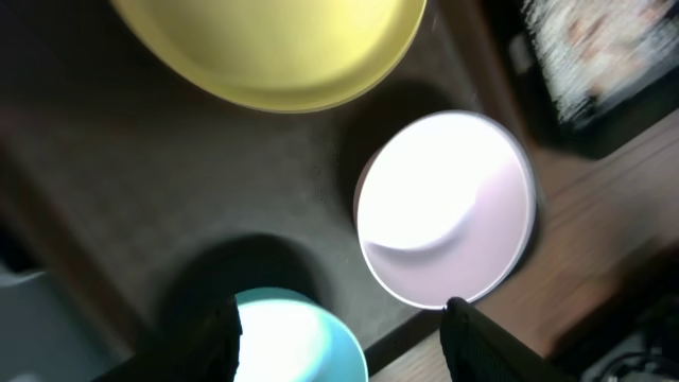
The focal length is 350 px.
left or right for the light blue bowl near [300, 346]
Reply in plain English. Aligning the TCP with the light blue bowl near [300, 346] requires a shift to the left.
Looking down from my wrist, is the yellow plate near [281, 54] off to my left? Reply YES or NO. YES
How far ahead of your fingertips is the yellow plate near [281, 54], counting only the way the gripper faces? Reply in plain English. In the gripper's forward direction, the gap from the tips to the yellow plate near [281, 54] measures 15.6 cm.
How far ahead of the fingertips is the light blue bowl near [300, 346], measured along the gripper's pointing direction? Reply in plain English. The approach depth from the fingertips to the light blue bowl near [300, 346] is about 9.4 cm.
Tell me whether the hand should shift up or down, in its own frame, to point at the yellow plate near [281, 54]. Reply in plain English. For pointing at the yellow plate near [281, 54], the required vertical shift in the gripper's frame is up.
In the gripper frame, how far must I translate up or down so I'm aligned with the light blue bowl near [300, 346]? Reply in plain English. In the tool frame, the vertical correction needed to align with the light blue bowl near [300, 346] is 12.7 cm down.
